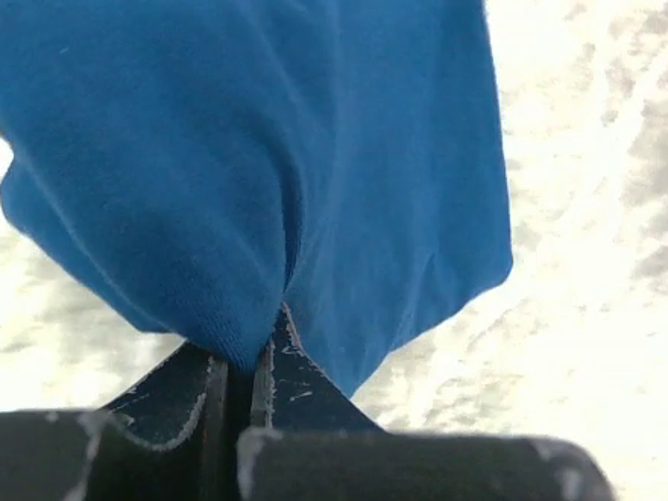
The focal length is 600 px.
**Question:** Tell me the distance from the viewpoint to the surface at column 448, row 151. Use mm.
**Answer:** approx. 279 mm

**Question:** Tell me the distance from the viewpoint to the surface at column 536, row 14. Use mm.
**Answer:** approx. 318 mm

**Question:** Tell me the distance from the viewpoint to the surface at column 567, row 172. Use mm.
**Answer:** approx. 344 mm

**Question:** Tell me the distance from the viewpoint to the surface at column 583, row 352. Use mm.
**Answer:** approx. 372 mm

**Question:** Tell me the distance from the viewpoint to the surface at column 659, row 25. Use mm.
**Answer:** approx. 357 mm

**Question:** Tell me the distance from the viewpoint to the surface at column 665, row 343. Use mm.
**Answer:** approx. 403 mm

